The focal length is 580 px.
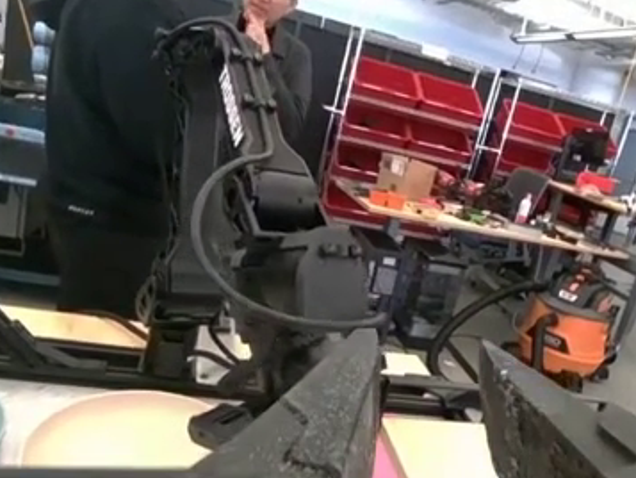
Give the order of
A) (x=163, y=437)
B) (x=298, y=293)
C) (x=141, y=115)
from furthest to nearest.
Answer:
(x=141, y=115) → (x=163, y=437) → (x=298, y=293)

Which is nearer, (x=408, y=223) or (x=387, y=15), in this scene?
(x=408, y=223)

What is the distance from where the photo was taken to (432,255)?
119.61 inches

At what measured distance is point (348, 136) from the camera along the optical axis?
417.1cm

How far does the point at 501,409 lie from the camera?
8.7 centimetres

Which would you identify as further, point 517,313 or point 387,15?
point 387,15

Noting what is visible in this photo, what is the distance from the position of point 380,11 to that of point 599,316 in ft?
10.373

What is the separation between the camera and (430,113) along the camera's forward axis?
13.771 feet

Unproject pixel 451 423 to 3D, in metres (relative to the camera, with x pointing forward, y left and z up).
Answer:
(0.441, -0.105, -0.145)

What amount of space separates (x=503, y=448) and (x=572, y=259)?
3581 millimetres

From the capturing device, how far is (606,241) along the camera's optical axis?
3421mm

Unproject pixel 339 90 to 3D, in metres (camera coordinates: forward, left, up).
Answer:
(4.295, -0.168, 1.102)

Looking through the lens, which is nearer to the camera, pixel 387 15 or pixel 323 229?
pixel 323 229

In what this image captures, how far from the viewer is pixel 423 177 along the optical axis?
3.311 metres

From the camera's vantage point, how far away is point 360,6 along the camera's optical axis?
4.822 meters

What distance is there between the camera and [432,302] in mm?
3070

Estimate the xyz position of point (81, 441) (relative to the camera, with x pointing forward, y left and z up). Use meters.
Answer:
(0.560, 0.224, -0.193)

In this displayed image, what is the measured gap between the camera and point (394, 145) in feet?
13.769

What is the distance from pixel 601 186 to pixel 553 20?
5.944 ft

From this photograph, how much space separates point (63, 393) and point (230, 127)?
1.123 feet

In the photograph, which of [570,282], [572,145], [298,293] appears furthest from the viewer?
[572,145]

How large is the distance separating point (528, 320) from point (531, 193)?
0.864 meters

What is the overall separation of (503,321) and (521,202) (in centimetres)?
75.3
